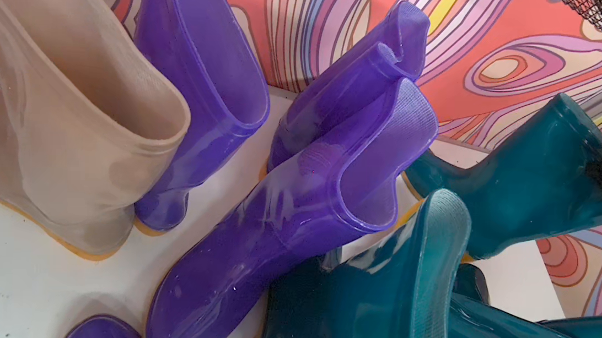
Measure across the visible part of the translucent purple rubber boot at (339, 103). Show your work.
Real span ≈ 26.4 cm
Opposite edges: (267, 169), (429, 21)
Span in the image = √((429 − 267)² + (169 − 21)²) = 219 px
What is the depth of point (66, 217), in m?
0.31
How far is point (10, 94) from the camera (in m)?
0.24
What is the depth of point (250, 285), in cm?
39.9
